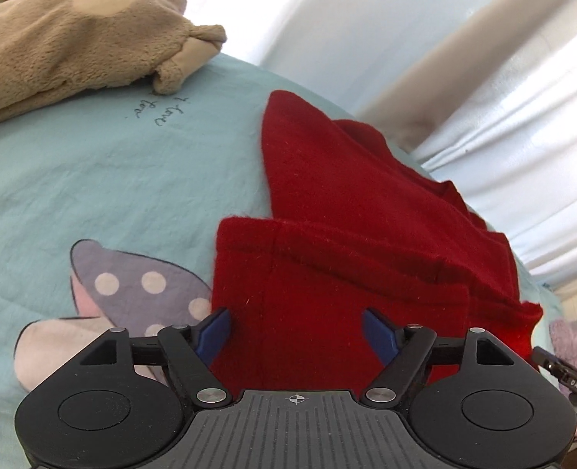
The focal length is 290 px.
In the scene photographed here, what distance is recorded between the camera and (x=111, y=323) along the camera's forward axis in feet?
0.47

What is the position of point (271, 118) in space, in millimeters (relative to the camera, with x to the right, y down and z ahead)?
(-18, -121, 284)

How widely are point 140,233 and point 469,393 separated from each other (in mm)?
200

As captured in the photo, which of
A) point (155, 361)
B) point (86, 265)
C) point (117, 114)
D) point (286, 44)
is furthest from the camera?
point (286, 44)

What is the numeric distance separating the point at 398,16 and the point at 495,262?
1.290ft

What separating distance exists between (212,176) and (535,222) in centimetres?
68.7

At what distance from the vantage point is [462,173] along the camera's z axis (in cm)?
46.2

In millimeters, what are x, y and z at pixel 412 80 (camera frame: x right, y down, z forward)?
(179, -228, 351)

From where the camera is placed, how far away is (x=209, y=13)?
1.105 ft

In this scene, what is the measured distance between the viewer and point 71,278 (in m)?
0.14

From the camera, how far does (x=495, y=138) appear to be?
1.229 ft

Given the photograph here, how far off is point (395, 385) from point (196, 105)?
30.3 centimetres

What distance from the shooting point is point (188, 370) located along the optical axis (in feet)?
0.23

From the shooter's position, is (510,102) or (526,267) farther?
(526,267)

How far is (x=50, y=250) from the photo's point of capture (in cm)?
14.1

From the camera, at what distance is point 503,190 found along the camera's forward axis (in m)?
0.46

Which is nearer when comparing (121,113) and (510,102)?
(121,113)

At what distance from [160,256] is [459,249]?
0.34m

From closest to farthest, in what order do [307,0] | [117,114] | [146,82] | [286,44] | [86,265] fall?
[86,265]
[117,114]
[146,82]
[307,0]
[286,44]

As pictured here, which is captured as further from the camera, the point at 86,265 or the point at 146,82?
the point at 146,82

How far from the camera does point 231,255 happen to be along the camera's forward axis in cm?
16.2

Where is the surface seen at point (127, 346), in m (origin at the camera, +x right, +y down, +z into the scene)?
(-0.053, 0.036, 0.078)

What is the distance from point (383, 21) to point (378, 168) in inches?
8.76
